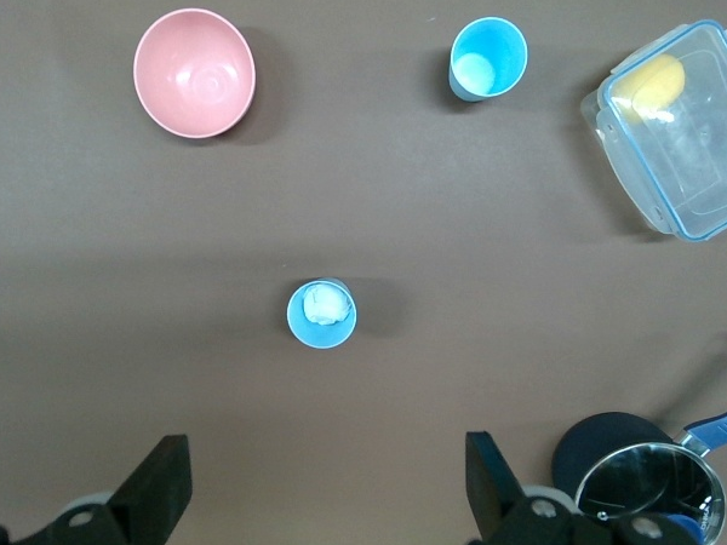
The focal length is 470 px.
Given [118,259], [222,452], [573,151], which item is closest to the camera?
[573,151]

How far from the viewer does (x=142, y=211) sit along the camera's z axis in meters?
0.583

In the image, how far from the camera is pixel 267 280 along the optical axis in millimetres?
594

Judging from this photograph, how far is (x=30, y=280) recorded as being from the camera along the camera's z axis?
1.976ft

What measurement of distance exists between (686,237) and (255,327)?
509 mm

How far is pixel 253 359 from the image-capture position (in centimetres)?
61.2

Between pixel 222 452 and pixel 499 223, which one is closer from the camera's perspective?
pixel 499 223

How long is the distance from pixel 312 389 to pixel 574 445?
34.0 cm

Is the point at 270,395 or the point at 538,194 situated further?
the point at 270,395

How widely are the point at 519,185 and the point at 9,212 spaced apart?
2.101 ft

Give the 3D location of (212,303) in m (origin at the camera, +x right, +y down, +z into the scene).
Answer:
(-0.194, 0.040, 0.601)

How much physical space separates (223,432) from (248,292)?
0.653 ft

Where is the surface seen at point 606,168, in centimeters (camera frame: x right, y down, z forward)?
(29.0, -12.4, 55.8)

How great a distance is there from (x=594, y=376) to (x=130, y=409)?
2.019ft

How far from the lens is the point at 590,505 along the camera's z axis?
22.06 inches

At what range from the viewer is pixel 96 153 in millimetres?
572

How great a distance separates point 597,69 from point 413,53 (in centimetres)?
21.4

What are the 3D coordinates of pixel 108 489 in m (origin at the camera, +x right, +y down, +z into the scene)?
(-0.357, 0.305, 0.651)

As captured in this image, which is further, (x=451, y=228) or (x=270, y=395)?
(x=270, y=395)

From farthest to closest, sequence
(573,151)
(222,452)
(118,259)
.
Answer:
(222,452), (118,259), (573,151)

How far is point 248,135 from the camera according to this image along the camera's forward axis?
0.563 m

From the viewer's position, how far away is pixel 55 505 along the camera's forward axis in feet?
2.157

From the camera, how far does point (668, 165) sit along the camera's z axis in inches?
19.67
